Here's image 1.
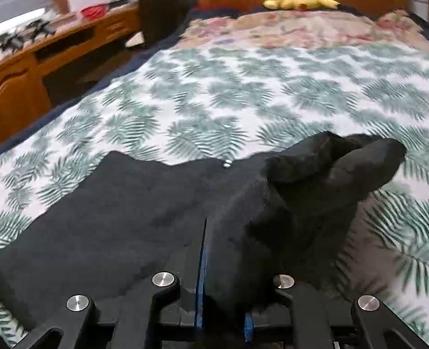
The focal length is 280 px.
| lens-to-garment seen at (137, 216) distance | 35.6 cm |
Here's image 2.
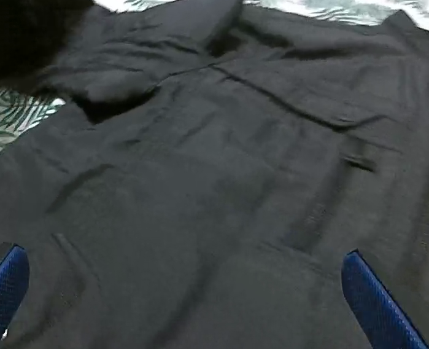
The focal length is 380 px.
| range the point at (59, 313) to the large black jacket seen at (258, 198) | 12.4 cm |
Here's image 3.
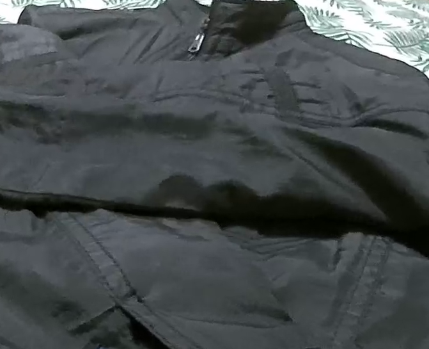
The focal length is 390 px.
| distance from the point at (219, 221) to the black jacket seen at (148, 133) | 6.3 cm |
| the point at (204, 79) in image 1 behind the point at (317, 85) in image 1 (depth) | 15.3 cm |
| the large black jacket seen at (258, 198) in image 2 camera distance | 21.7 cm |
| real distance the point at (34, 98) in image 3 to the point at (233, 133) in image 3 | 12.4 cm |
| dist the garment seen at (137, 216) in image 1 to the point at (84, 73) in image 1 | 155.5 cm |
